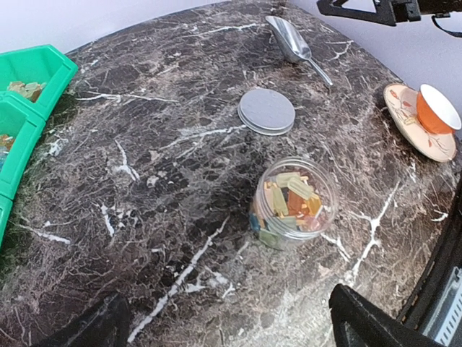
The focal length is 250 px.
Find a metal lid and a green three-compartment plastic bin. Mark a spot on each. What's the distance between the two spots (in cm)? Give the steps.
Metal lid: at (265, 110), depth ≈ 34.2 cm
Green three-compartment plastic bin: at (42, 64), depth ≈ 31.1 cm
Offset across the image ≈ 37.8 cm
Depth offset = 34.2 - 31.1 = 3.1 cm
Total distance = √(offset across the image² + depth offset²) = √(37.8² + 3.1²) = 37.9 cm
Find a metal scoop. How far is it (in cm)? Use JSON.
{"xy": [296, 50], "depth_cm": 39.6}
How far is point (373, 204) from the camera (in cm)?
29.9
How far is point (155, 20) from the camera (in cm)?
47.2
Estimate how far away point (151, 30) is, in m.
0.449
